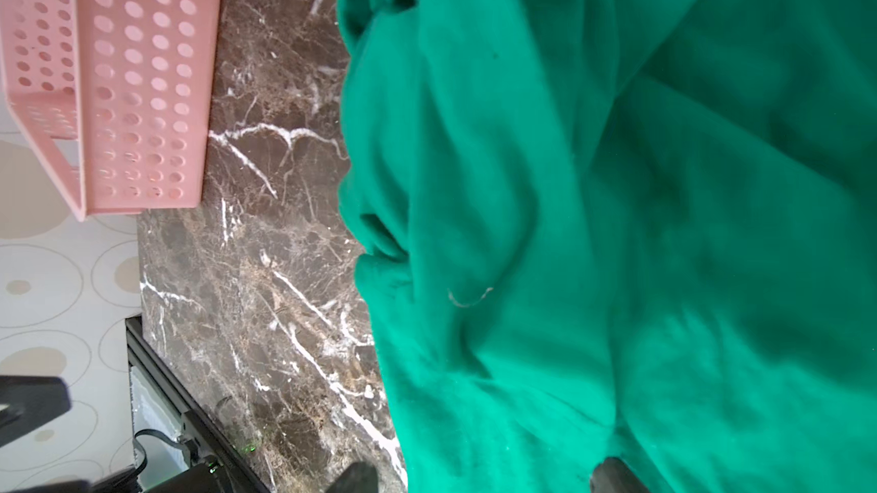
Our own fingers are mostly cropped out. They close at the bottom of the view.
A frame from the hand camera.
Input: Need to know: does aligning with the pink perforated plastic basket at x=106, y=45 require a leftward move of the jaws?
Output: yes
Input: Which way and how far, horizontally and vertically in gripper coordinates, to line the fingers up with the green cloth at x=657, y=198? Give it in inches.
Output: right by 2.6 in / up by 2.2 in
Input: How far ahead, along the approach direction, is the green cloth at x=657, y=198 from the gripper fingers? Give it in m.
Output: around 0.070 m
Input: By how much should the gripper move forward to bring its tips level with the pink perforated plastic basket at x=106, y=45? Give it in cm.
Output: around 22.0 cm
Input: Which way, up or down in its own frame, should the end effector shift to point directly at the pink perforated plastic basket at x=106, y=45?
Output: up
